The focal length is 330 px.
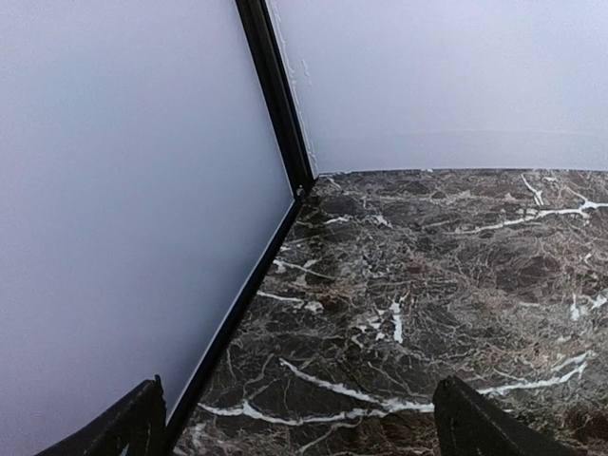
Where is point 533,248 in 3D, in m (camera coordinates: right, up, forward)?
(0.221, -0.018, 0.249)

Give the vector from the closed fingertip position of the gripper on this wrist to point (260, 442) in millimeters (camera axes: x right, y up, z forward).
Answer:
(-26, -86, 90)

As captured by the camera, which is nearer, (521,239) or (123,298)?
(123,298)

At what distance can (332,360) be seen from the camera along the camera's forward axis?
0.224 metres

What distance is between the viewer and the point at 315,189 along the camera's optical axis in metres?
0.437

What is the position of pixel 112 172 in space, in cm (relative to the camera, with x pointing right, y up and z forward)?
(-13.4, 4.1, 21.0)

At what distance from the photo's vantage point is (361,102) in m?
0.416

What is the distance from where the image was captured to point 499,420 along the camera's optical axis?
0.199 ft

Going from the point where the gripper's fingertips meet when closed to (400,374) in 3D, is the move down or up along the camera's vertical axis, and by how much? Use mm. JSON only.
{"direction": "down", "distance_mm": 45}

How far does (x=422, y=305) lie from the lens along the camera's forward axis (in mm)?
242

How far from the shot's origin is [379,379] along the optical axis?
20.1 centimetres

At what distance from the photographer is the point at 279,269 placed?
0.324 metres

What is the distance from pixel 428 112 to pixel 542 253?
0.237 meters

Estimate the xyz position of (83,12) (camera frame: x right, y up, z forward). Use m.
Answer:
(-0.155, 0.157, 0.165)

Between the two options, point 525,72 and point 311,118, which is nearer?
point 525,72

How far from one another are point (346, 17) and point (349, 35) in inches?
0.97

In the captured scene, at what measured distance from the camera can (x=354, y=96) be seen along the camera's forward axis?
16.29 inches

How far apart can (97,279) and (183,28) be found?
0.246 meters

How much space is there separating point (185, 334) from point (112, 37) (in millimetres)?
263

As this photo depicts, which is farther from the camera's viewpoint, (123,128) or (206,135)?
(206,135)

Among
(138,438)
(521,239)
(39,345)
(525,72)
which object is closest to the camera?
(138,438)

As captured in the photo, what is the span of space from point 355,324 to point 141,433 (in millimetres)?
195

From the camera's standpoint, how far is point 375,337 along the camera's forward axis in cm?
23.0

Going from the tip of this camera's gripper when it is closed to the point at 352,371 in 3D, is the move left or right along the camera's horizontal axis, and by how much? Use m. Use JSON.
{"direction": "right", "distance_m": 0.037}

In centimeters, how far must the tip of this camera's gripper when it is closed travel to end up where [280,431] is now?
12.4

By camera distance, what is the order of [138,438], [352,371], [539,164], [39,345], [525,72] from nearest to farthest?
[138,438] → [39,345] → [352,371] → [525,72] → [539,164]
